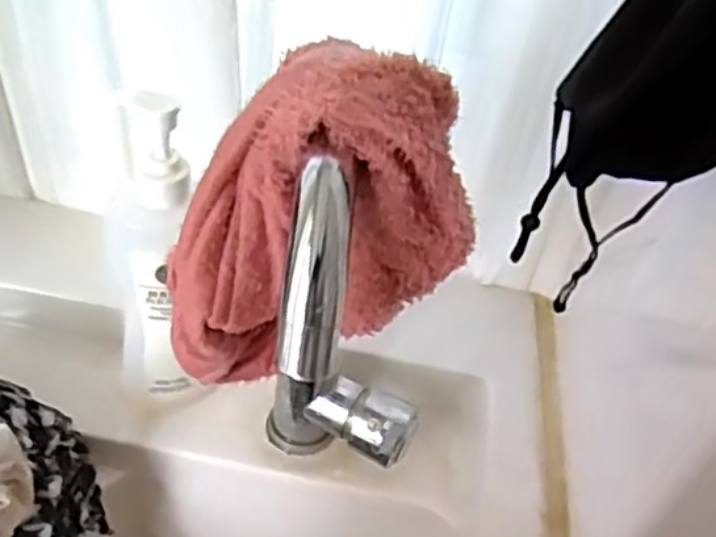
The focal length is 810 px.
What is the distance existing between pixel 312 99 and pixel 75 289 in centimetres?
59.2

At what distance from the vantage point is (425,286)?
1.065 ft

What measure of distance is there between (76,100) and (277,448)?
0.28 meters

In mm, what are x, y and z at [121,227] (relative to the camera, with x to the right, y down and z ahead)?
(-136, -23, 455)

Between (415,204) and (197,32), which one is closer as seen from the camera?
(415,204)

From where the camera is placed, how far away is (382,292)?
1.057ft

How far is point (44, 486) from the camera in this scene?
457mm

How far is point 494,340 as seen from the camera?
0.60 meters

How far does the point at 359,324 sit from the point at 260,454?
0.772 feet

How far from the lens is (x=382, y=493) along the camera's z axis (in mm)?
535

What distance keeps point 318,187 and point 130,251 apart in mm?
215

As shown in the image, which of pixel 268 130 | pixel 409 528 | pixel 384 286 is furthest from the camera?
pixel 409 528

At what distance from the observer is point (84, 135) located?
593 mm

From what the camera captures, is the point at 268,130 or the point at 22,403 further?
the point at 22,403

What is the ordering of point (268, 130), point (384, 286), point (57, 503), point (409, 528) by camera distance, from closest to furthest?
1. point (268, 130)
2. point (384, 286)
3. point (57, 503)
4. point (409, 528)

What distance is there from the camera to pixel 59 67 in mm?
542

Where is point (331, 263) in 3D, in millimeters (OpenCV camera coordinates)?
(-10, -2, 282)

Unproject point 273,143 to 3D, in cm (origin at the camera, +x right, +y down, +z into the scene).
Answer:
(-3.0, -4.4, 28.8)

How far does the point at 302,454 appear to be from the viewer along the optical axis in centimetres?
54.0

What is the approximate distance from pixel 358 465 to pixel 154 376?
0.490ft

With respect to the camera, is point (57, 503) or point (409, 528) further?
point (409, 528)

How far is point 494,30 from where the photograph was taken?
21.64 inches

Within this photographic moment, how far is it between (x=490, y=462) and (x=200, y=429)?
0.19 meters
